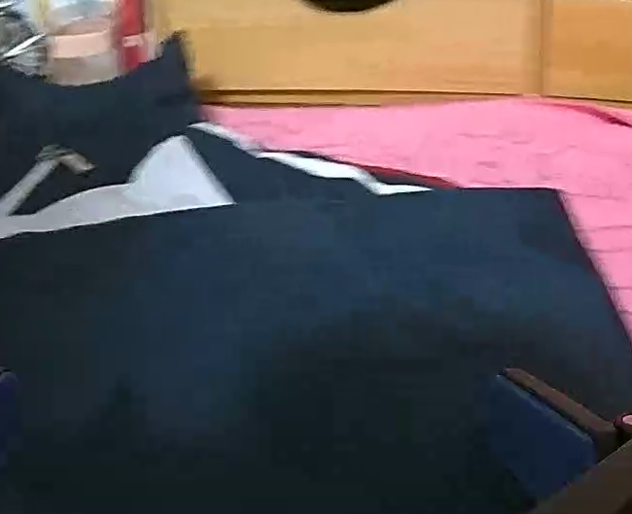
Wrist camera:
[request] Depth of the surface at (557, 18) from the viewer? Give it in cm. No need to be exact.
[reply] Approx. 41cm.
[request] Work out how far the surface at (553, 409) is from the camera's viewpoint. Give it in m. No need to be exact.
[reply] Approx. 0.11m.
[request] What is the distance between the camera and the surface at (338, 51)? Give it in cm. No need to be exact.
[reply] Approx. 43cm.
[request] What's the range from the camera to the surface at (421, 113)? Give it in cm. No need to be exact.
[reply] Approx. 43cm.
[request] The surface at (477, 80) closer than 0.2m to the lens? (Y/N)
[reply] N.
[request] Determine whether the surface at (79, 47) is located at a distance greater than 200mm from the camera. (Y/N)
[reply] Y.
